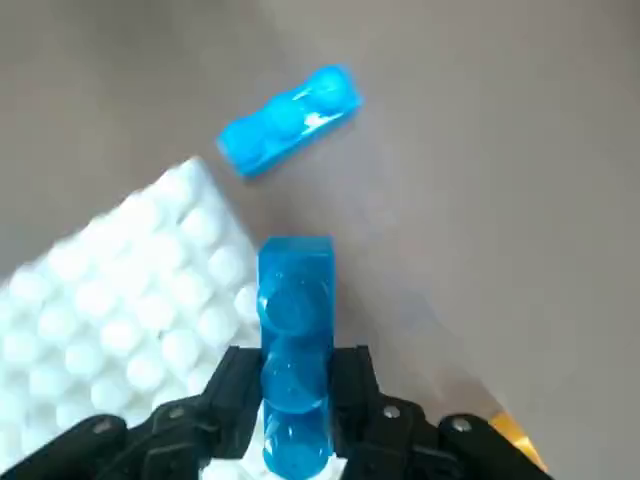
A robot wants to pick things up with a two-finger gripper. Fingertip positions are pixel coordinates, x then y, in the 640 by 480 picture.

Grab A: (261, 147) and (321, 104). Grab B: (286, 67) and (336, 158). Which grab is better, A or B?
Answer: B

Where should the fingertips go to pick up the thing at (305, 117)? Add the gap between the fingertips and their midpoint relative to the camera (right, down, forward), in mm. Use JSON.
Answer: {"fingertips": [[272, 93], [309, 158]], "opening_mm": 52, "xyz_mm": [-22, -83, 271]}

